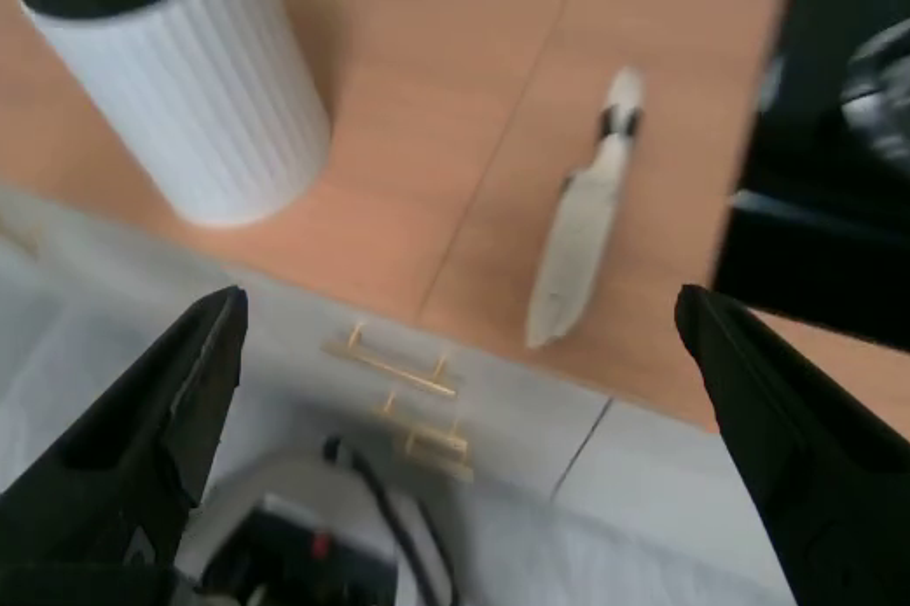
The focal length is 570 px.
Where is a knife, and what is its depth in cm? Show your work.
Pixel: (584, 236)
Edge pixels: (559, 201), (613, 217)
Apparent span = √((613 − 559)² + (217 − 201)²) = 56 px
Actual span ≈ 4.2 cm
Distance from the camera = focal length × actual span ÷ apparent span = 570 × 4.2 ÷ 56 = 42.8 cm
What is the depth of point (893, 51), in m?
0.459
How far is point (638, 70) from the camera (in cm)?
49.1
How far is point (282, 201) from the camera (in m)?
0.468
